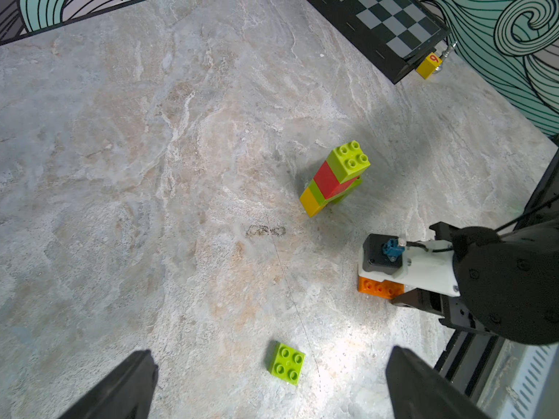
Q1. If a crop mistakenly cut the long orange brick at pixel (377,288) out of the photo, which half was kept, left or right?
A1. left

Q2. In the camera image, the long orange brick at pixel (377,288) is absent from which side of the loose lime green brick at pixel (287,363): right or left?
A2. left

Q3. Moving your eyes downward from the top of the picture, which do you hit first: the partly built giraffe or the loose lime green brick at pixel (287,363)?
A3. the partly built giraffe

